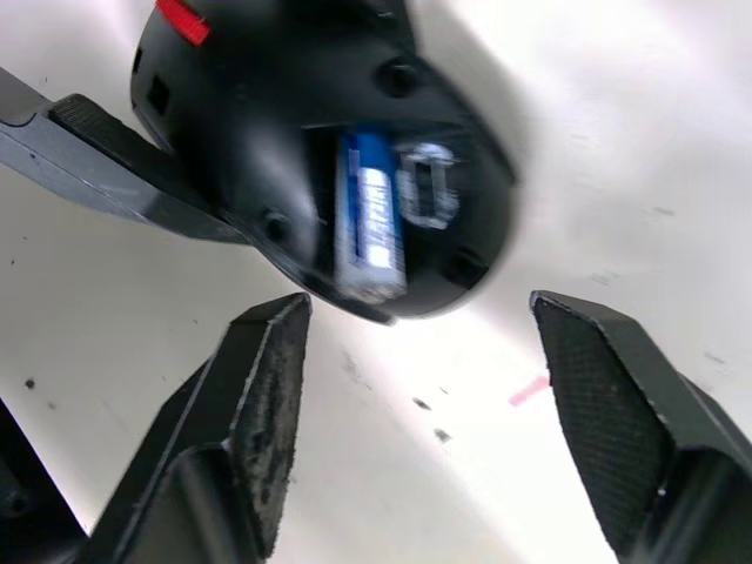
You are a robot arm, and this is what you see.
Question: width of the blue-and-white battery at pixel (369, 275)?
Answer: 0.014m

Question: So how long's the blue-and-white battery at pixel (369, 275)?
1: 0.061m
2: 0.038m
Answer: 2

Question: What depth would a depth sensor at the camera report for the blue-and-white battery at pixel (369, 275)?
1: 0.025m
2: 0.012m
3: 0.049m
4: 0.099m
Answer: 4

